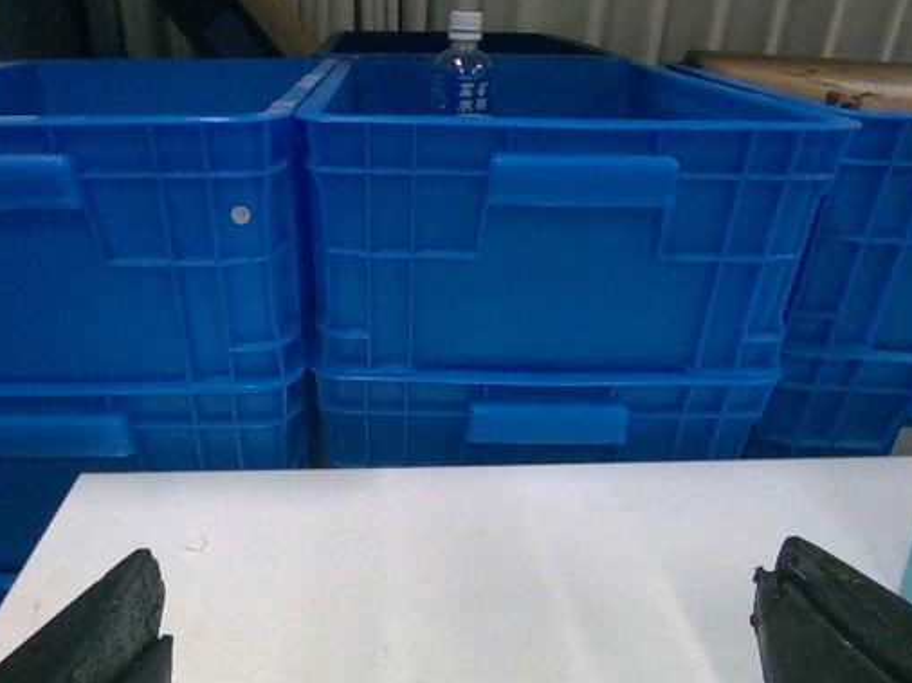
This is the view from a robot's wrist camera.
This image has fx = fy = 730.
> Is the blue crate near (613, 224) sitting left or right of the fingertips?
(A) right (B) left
(A)
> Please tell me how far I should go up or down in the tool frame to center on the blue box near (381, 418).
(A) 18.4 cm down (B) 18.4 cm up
(A)
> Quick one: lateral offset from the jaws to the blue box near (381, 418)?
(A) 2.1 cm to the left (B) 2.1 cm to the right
(A)
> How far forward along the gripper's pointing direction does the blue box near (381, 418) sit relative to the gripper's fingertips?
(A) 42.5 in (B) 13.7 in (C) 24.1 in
(B)
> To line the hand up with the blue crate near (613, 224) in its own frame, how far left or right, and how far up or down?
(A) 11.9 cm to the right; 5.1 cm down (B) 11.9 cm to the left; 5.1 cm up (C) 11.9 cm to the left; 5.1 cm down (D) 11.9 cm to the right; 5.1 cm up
(A)
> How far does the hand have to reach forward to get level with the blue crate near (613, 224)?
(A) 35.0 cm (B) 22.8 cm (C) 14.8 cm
(A)
